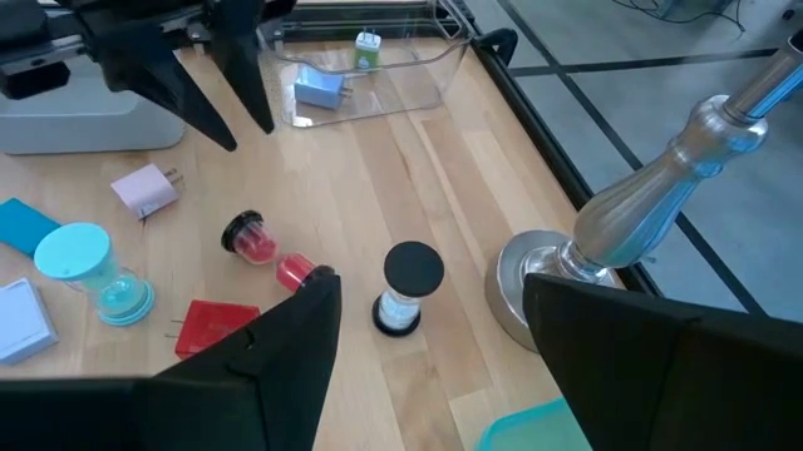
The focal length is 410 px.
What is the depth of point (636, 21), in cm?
276.0
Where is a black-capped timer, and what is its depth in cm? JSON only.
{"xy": [408, 288], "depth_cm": 30.3}
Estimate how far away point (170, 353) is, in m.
0.343
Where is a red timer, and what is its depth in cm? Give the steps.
Pixel: (267, 246)
Endpoints: (228, 224), (277, 249)
Size in pixels = sqrt((277 - 228)^2 + (249 - 224)^2) = 55 px
Real size ≈ 5.0 cm
Distance = focal length * real size / size in pixels = 410 * 5.0 / 55 = 37.3 cm
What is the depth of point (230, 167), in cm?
46.2
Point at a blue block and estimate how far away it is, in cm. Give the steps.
Pixel: (320, 89)
Endpoints: (294, 81), (341, 92)
Size in pixels = sqrt((341 - 294)^2 + (92 - 81)^2) = 48 px
Real size ≈ 6.1 cm
Distance = focal length * real size / size in pixels = 410 * 6.1 / 48 = 52.1 cm
